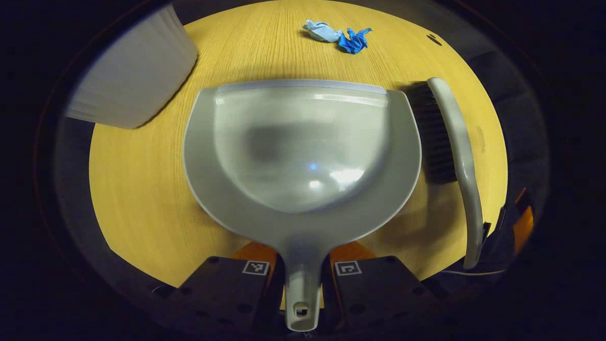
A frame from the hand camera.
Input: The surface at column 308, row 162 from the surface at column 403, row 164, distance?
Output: Approx. 9.0 cm.
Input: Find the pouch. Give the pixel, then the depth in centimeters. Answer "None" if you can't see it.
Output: None
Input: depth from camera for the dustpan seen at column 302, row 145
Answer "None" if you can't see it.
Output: Approx. 14.9 cm.
